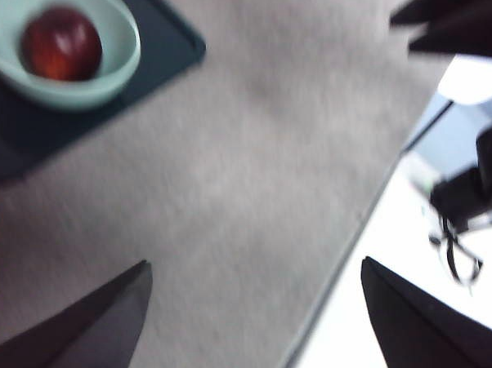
Moving sideways at a steady speed, the tray seen at <29, 132> would exit the picture slowest by heading which way, left or right? Answer: Right.
If the camera pans left, will the bowl seen at <16, 3> drift toward the middle of the frame? Answer: Yes.
